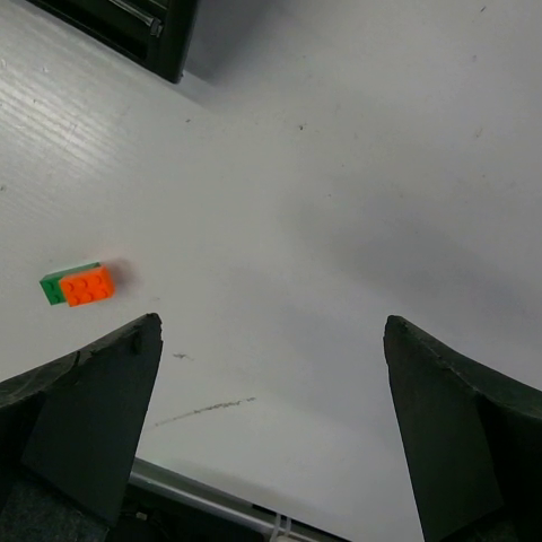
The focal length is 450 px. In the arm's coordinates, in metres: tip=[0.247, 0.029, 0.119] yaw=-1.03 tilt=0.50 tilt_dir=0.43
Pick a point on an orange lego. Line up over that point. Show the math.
Orange lego: pixel (88, 287)
Going straight down, the gripper lands at: (267, 229)
Error right in the picture ≈ -0.097 m
Error up in the picture ≈ -0.026 m
Picture right, in the arm's axes = (cos(yaw), sin(yaw)) = (cos(-1.03), sin(-1.03)) = (0.515, -0.857)
Picture up, in the arm's axes = (-sin(yaw), cos(yaw)) = (0.857, 0.515)
Move = error right × picture right + error up × picture up = -0.097 × (0.515, -0.857) + (-0.026) × (0.857, 0.515) = (-0.072, 0.070) m
Target = tip + move = (0.247, 0.029) + (-0.072, 0.070) = (0.175, 0.099) m
Length of the move = √((-0.072)² + 0.070²) = 0.100 m
Lined up before the move (within 0.02 m)? 0.100 ≥ 0.02, so no
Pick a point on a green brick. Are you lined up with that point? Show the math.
Green brick: pixel (50, 281)
Going straight down, the gripper lands at: (267, 229)
Error right in the picture ≈ -0.122 m
Error up in the picture ≈ -0.026 m
Picture right, in the arm's axes = (cos(yaw), sin(yaw)) = (cos(-1.03), sin(-1.03)) = (0.515, -0.857)
Picture up, in the arm's axes = (-sin(yaw), cos(yaw)) = (0.857, 0.515)
Move = error right × picture right + error up × picture up = -0.122 × (0.515, -0.857) + (-0.026) × (0.857, 0.515) = (-0.085, 0.091) m
Target = tip + move = (0.247, 0.029) + (-0.085, 0.091) = (0.162, 0.120) m
Length of the move = √((-0.085)² + 0.091²) = 0.125 m
Lined up (within 0.02 m)? 0.125 ≥ 0.02, so no
